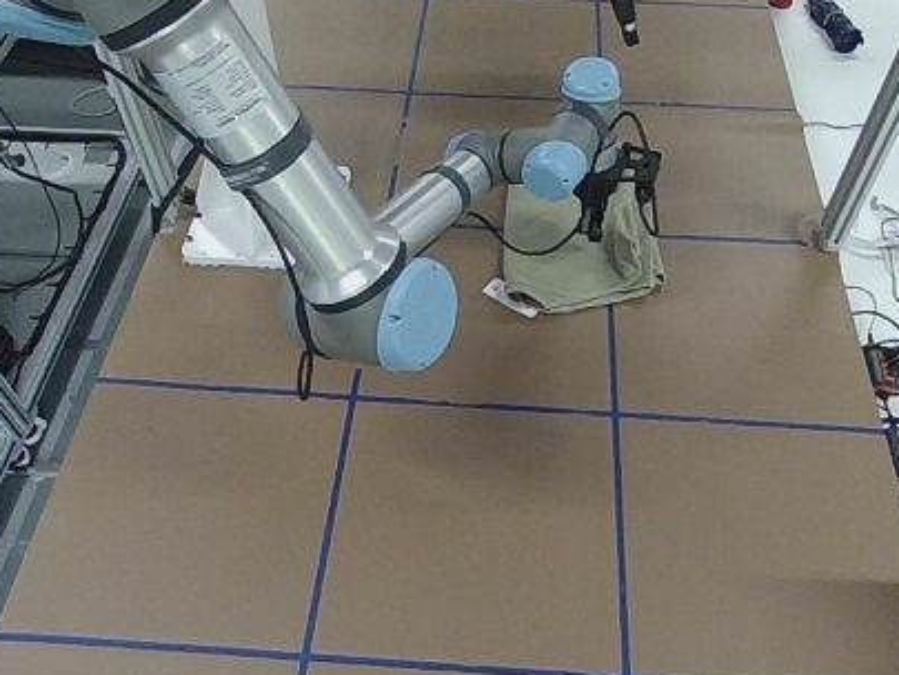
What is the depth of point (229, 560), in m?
1.096
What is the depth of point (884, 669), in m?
1.014
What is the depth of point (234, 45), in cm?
64.6
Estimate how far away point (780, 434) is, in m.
1.222
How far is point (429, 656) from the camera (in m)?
1.023
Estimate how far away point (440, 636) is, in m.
1.037
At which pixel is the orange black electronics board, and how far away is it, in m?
(886, 360), 1.376 m
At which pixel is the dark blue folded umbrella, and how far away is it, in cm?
(842, 32), 196.7 cm
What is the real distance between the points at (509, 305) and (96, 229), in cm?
169.9
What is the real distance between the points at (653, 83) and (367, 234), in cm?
119.9
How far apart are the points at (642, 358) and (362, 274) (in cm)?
64.3
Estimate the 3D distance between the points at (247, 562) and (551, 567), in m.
0.405
